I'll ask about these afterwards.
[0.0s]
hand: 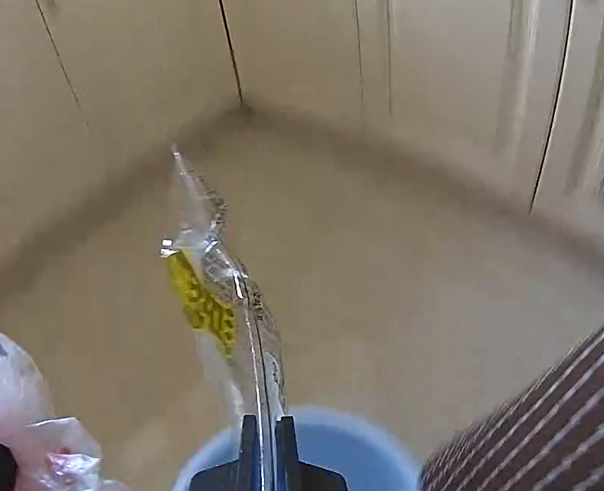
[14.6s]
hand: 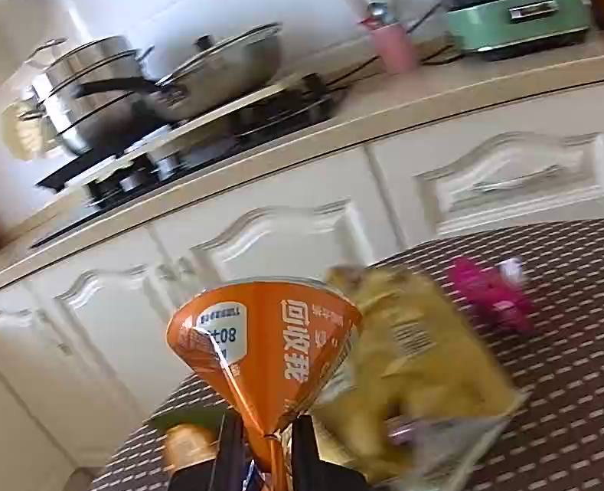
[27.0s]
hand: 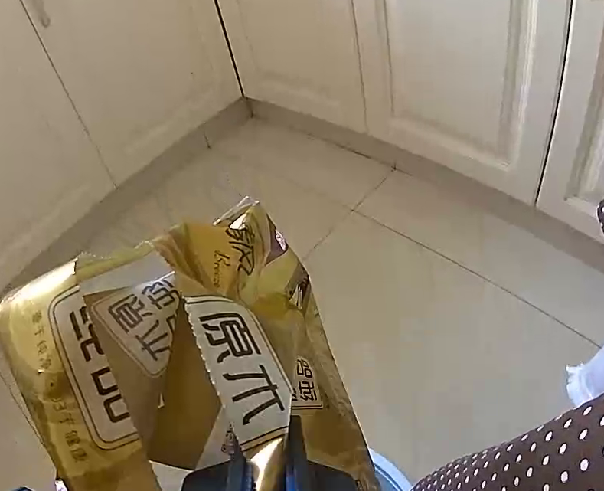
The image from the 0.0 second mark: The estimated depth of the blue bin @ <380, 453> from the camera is forty centimetres.
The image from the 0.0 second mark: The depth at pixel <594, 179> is seventy-one centimetres.
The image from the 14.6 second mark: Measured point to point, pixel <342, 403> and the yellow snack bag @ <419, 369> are five centimetres apart.
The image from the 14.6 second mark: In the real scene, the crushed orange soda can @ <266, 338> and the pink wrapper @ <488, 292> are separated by twenty-one centimetres, point to point.
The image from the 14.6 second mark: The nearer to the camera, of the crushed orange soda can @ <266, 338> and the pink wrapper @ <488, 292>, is the crushed orange soda can.
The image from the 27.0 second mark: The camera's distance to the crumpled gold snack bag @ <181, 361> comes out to ten centimetres.
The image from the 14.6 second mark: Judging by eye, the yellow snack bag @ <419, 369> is twenty-three centimetres from the camera.
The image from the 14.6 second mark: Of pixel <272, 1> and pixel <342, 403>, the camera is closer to pixel <342, 403>.
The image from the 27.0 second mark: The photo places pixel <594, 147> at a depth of sixty-eight centimetres.
